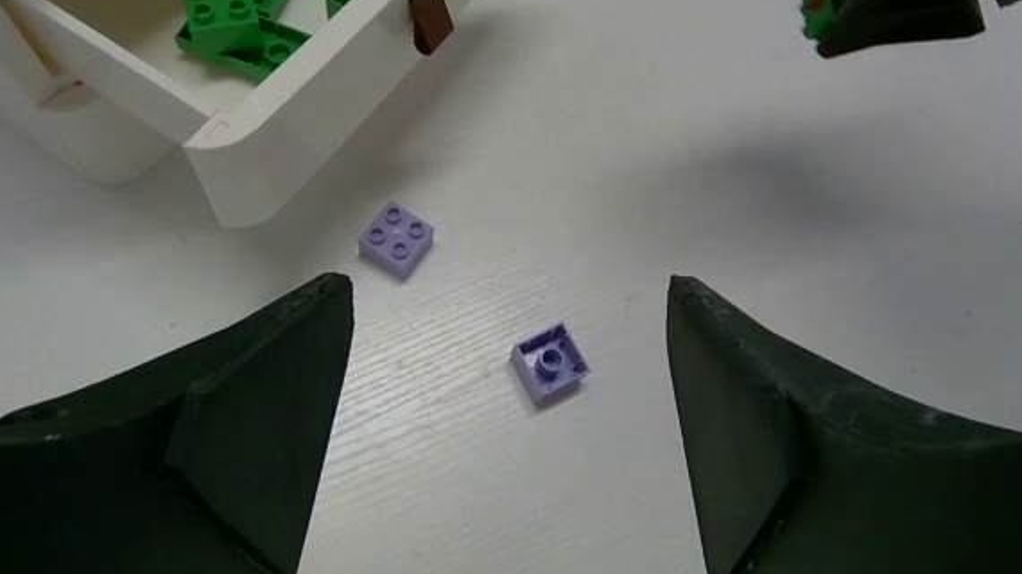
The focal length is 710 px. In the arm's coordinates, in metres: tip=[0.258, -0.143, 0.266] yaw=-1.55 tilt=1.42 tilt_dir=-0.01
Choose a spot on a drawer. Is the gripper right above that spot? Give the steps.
Drawer: pixel (314, 142)
Going straight down, the gripper lands at: (429, 484)
Error right in the image ≈ -0.071 m
Error up in the image ≈ 0.134 m
Image right, in the arm's axes = (cos(yaw), sin(yaw)) = (cos(-1.55), sin(-1.55)) = (0.021, -1.000)
Image up, in the arm's axes = (-sin(yaw), cos(yaw)) = (1.000, 0.021)
Move = error right × image right + error up × image up = -0.071 × (0.021, -1.000) + 0.134 × (1.000, 0.021) = (0.133, 0.074) m
New position = tip + move = (0.258, -0.143) + (0.133, 0.074) = (0.391, -0.069) m
Distance to move = √(0.133² + 0.074²) = 0.152 m
Lined up (within 0.02 m)? 0.152 ≥ 0.02, so no
